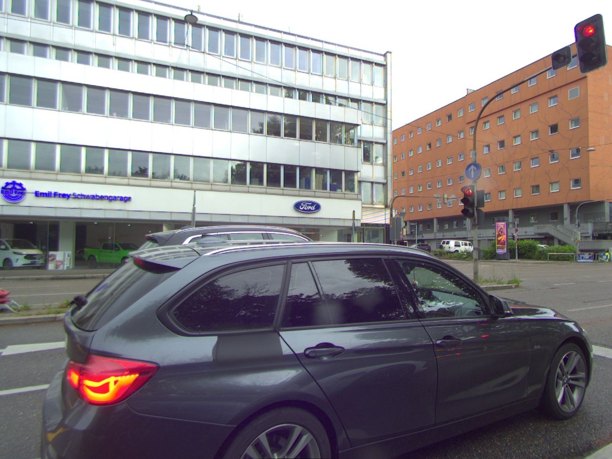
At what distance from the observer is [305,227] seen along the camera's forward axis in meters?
33.8

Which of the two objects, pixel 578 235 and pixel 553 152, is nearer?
pixel 578 235

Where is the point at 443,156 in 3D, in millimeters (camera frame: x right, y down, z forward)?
(26463, -13555, 73339)

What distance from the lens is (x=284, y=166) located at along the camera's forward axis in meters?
30.4

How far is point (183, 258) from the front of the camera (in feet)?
6.56

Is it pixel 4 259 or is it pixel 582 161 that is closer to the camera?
pixel 4 259

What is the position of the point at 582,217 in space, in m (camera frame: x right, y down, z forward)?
(38.28, -1.62, 53.15)

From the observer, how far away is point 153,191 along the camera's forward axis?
2318cm

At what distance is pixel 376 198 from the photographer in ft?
117

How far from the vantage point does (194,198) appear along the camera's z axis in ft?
79.2

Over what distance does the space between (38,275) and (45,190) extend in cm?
562

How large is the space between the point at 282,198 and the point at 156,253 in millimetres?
24562

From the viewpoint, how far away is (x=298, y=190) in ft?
88.9

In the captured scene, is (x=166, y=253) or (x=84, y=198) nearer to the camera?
(x=166, y=253)

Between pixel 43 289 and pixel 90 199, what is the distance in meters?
12.2

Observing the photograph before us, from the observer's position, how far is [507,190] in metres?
60.5

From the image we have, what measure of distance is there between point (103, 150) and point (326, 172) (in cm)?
1492

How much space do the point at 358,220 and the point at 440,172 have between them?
51089 mm

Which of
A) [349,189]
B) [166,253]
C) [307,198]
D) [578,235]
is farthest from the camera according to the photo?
[578,235]

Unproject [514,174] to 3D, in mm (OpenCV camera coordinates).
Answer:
(32296, -8224, 59339)

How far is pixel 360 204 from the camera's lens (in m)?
33.0

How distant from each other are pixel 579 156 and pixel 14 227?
213ft

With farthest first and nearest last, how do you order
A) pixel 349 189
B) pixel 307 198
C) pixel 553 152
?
pixel 553 152, pixel 349 189, pixel 307 198
